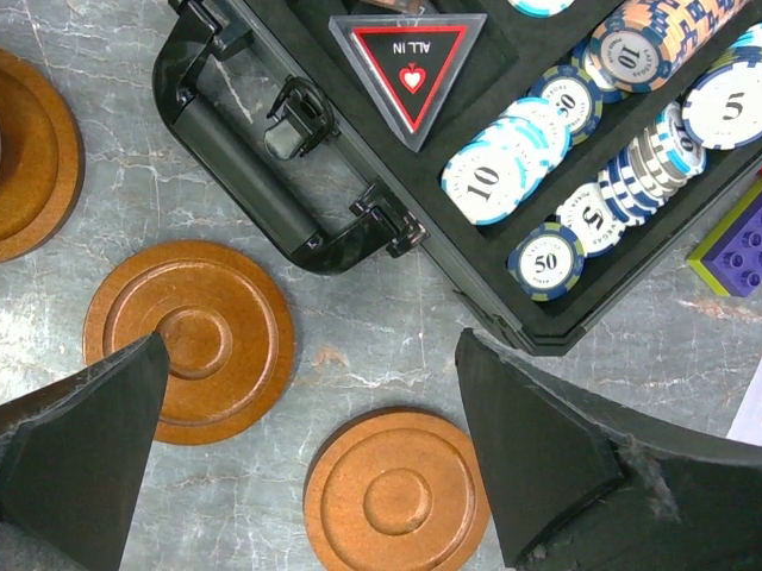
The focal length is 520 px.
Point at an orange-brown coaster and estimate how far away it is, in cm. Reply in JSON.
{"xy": [191, 292], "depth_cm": 26.9}
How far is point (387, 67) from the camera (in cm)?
23.1
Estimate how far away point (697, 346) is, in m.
0.316
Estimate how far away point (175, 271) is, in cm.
26.7
